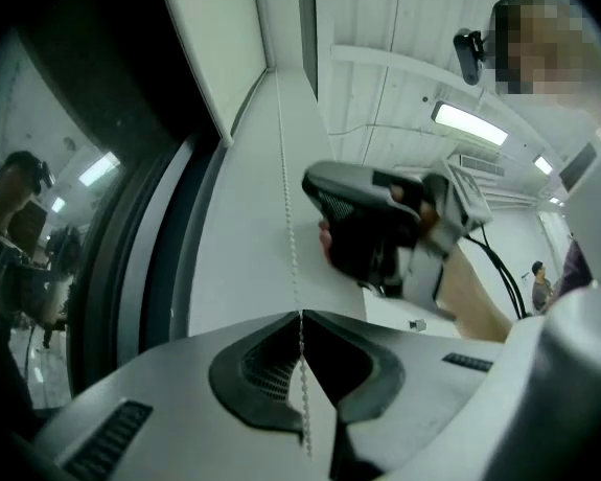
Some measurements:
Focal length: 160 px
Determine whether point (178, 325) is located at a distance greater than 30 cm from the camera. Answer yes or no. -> no
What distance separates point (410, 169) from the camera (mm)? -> Point (410, 169) sits about 1862 mm away.
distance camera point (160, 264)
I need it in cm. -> I'd estimate 17.5 cm.
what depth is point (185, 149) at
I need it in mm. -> About 222 mm.
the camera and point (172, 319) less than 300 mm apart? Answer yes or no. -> yes
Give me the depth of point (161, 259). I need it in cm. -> I'd estimate 17.8 cm.
